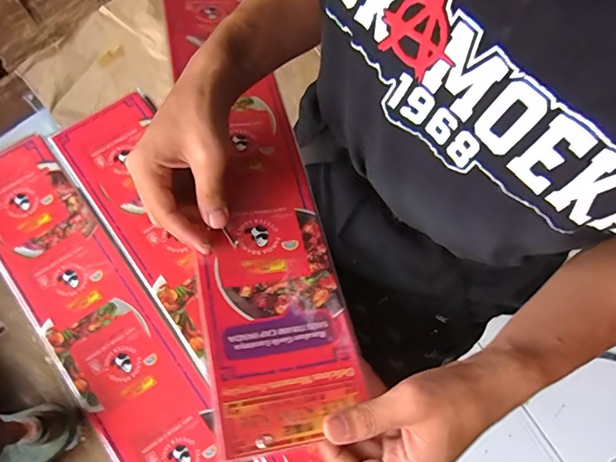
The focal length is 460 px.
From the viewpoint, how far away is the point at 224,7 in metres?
0.604

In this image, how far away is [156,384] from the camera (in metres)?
0.447

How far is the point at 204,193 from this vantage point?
0.360m

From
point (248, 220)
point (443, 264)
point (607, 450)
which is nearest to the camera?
point (248, 220)

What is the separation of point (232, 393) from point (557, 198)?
0.231 m

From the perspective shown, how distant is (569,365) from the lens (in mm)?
319

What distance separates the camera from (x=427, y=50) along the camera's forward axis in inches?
9.94

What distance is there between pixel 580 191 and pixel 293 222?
219 mm

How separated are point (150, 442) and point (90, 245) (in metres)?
0.223

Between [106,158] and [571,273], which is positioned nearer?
[571,273]

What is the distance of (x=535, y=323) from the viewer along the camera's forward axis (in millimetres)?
346

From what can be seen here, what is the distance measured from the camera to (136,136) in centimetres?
52.5

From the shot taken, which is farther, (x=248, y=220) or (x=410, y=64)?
(x=248, y=220)

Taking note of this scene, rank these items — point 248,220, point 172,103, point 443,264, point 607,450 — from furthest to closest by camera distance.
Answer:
point 607,450 → point 443,264 → point 248,220 → point 172,103

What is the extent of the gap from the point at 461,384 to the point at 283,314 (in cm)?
13.5

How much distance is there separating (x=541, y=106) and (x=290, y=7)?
0.270 m

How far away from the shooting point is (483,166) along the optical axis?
0.271 metres

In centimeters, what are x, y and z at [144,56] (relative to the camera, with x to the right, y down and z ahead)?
(-47.8, -50.0, 138.5)

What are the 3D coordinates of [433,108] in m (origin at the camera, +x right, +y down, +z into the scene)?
(0.071, -0.068, 0.275)

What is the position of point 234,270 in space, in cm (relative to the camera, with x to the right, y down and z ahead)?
(-6.0, 3.3, 36.4)

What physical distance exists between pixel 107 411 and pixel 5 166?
0.310 metres

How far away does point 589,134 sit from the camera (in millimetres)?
219

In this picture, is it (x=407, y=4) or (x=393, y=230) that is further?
(x=393, y=230)
